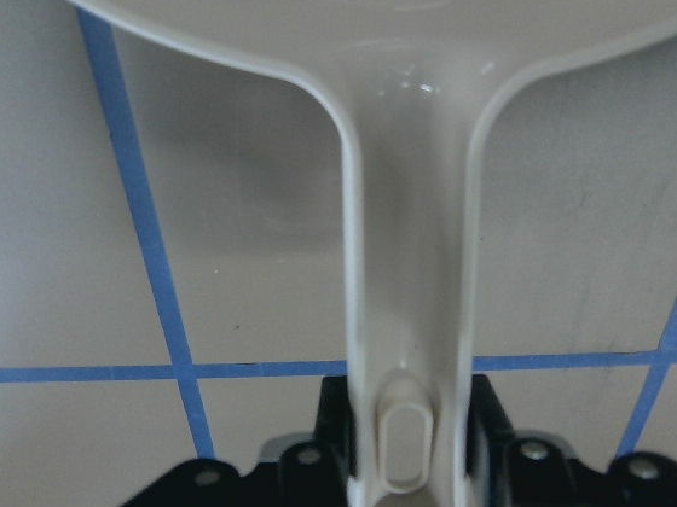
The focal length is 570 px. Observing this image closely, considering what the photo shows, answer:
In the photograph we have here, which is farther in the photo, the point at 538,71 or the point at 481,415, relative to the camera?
the point at 538,71

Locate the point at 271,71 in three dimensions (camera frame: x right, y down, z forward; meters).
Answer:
(-0.019, -0.053, 0.165)

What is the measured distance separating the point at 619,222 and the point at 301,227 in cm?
13.2

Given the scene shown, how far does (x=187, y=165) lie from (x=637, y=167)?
17.3 cm

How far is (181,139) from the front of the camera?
0.21 metres

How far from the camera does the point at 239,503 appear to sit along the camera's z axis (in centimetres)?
10.3

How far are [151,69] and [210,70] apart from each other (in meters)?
0.02

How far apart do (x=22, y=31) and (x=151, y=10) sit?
0.06 m

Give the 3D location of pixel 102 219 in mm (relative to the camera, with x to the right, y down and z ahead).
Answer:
(-93, -14, 228)

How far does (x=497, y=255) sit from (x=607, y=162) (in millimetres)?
57

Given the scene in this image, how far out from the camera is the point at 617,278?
0.805 ft

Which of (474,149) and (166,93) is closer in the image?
(474,149)

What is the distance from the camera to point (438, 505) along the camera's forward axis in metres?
0.16

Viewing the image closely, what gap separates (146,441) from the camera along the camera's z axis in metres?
0.30

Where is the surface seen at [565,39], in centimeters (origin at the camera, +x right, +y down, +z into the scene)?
(6.5, -6.1, 15.9)

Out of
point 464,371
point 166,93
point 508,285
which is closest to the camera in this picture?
point 464,371

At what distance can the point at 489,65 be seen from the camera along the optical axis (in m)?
0.16

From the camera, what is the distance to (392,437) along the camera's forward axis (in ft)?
0.51

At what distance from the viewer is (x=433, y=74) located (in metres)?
0.16

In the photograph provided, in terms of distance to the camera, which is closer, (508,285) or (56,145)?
(56,145)

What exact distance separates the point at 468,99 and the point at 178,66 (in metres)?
0.10

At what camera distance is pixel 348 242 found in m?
0.16

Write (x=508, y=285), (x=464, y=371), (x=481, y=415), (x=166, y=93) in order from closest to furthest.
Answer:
(x=481, y=415), (x=464, y=371), (x=166, y=93), (x=508, y=285)
